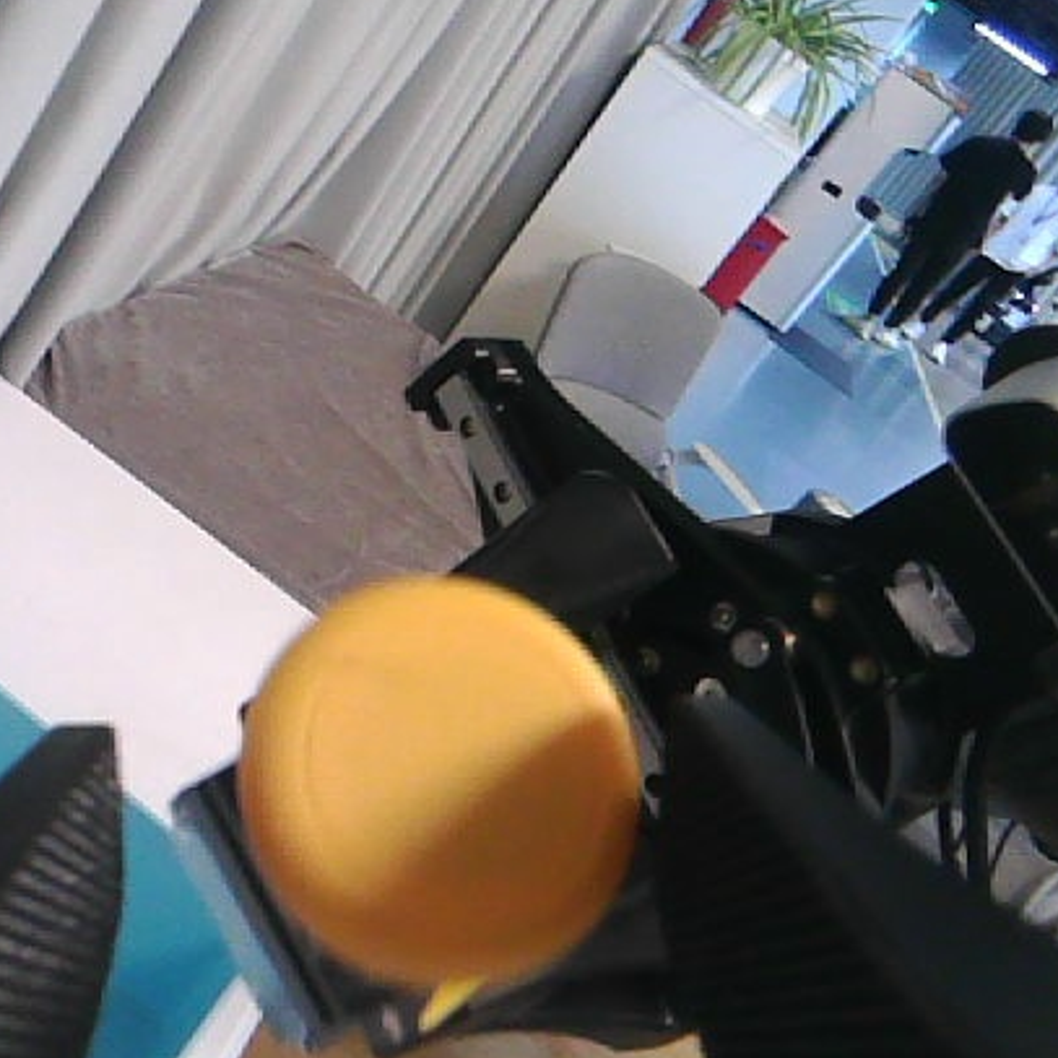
Input: Determine whether the yellow cap seen at [440, 775] is wider than 2 cm.
Output: Yep.
Input: what is distance of the yellow cap seen at [440, 775] to the camera
Output: 10.9 cm.
